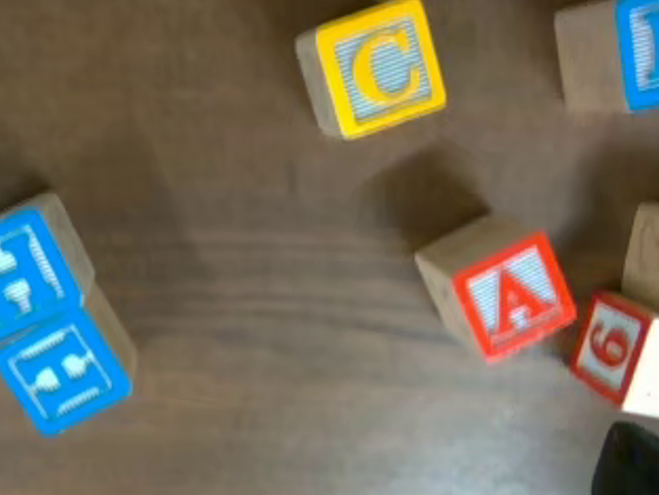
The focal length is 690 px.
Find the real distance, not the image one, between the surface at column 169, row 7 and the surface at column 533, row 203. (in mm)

132 mm

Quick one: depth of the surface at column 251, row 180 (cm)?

21.5 cm

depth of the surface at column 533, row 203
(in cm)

23.7 cm

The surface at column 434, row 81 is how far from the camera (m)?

0.190 m

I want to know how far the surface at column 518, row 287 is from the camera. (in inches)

8.2 in

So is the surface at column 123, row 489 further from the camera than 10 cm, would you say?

yes

